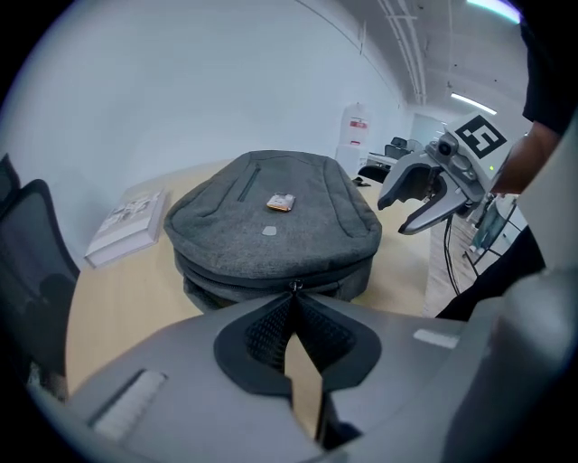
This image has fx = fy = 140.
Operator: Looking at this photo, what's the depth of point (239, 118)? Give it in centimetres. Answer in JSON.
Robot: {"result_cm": 65.5}
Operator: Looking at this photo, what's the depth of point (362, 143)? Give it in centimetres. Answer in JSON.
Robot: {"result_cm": 124.1}
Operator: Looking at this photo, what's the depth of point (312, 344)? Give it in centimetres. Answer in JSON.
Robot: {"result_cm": 8.0}
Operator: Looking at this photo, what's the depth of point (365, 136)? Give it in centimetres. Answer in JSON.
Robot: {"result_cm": 119.1}
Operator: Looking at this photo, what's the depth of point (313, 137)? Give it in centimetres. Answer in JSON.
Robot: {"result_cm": 109.8}
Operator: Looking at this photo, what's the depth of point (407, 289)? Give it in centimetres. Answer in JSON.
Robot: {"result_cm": 14.9}
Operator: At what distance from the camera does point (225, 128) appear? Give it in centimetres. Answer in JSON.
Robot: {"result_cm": 64.4}
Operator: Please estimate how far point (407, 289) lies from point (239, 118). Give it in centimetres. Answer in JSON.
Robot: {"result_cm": 101.5}
